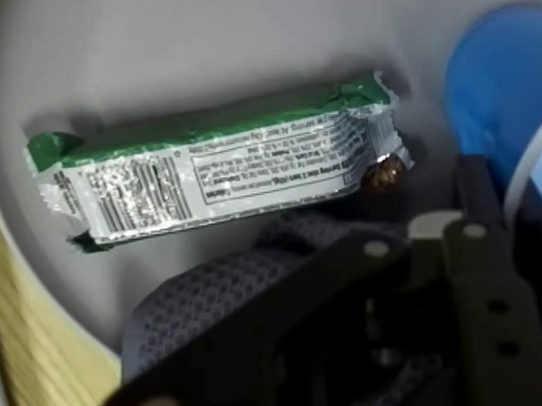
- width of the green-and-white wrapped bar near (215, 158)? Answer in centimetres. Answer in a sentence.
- The real width of the green-and-white wrapped bar near (215, 158) is roughly 4 centimetres.
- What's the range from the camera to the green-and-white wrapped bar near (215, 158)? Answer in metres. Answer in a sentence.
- The distance from the camera to the green-and-white wrapped bar near (215, 158) is 0.24 metres.
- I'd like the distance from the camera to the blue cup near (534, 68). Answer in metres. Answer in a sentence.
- The depth of the blue cup near (534, 68) is 0.17 metres.
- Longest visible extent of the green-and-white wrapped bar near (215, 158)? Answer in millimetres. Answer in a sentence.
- Along its longest axis, the green-and-white wrapped bar near (215, 158) measures 132 millimetres.
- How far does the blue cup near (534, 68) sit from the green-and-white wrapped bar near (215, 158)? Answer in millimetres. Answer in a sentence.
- The real-world distance between the green-and-white wrapped bar near (215, 158) and the blue cup near (534, 68) is approximately 120 millimetres.
